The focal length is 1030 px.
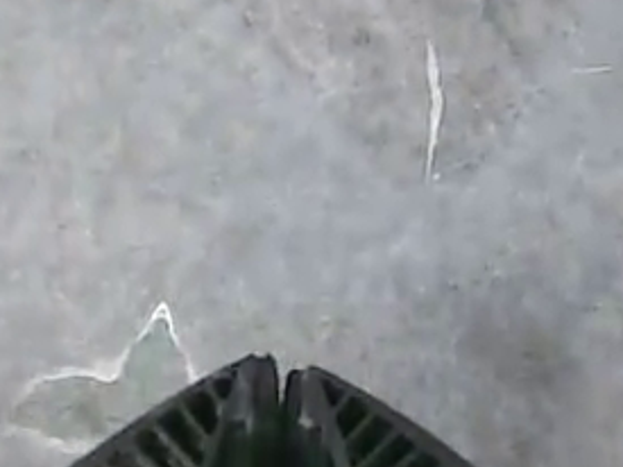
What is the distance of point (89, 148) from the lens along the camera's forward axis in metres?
0.20

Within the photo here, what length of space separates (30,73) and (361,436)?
128 millimetres

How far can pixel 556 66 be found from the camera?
19.6 cm

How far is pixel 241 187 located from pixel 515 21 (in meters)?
0.06

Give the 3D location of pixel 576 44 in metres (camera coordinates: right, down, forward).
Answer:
(0.051, -0.036, 0.197)

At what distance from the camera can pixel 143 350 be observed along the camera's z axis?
0.615ft

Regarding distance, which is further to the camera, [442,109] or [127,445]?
[442,109]

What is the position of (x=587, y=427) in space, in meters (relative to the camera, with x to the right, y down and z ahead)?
(0.046, 0.032, 0.171)

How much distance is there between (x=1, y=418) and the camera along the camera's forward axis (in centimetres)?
18.7

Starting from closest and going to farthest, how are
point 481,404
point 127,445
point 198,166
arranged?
point 127,445 → point 481,404 → point 198,166

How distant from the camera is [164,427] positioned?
11.8 centimetres

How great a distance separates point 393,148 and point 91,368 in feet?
0.23

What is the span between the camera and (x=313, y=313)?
185 mm

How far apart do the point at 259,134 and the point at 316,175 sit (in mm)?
15

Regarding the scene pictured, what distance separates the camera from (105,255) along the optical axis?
7.70 inches

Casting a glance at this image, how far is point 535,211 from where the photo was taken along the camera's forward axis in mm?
186

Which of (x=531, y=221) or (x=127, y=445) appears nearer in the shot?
(x=127, y=445)

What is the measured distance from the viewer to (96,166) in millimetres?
203

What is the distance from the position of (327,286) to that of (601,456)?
0.06 meters

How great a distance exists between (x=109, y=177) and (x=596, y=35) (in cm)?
9.8

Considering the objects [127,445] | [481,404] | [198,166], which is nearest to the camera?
[127,445]

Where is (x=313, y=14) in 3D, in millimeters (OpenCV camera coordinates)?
(0, -44, 208)
